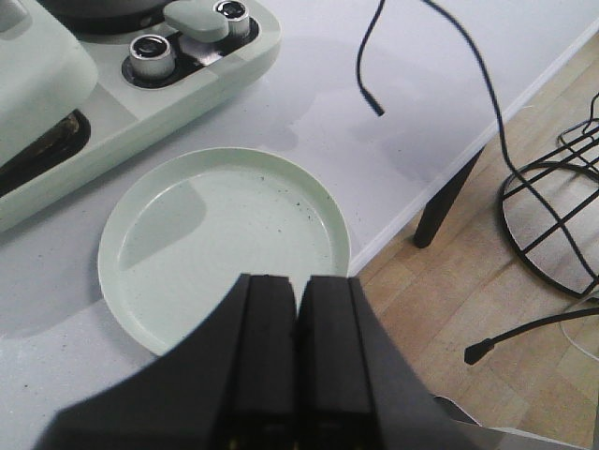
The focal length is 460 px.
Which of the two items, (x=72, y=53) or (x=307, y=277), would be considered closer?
(x=72, y=53)

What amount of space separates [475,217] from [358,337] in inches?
53.30

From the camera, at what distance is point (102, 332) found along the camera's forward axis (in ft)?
1.042

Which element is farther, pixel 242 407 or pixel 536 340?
pixel 536 340

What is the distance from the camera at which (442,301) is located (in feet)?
3.900

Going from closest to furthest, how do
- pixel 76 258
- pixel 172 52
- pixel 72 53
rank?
pixel 72 53 → pixel 76 258 → pixel 172 52

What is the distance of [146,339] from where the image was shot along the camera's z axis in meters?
0.305

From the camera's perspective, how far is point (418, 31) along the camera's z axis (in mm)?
542

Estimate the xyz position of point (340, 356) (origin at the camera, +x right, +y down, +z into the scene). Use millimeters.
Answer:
(7, 27, 81)

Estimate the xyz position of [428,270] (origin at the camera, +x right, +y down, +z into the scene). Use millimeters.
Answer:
(343, 178, 1233)

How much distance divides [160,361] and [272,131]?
37.2cm

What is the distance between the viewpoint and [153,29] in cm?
41.0

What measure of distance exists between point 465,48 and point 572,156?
1.136 metres

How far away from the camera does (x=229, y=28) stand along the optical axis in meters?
0.403

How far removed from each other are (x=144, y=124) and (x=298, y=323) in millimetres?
299

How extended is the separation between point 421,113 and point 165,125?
25.3 centimetres

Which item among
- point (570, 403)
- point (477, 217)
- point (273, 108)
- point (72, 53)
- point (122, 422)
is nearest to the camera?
point (122, 422)

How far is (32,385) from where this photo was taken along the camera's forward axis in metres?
0.295

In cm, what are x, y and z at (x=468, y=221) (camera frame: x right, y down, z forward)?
(48.6, 5.1, 133.3)

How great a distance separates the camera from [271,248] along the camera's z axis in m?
0.361

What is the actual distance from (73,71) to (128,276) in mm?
144

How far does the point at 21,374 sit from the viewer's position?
0.979 feet

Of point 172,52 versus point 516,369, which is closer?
point 172,52
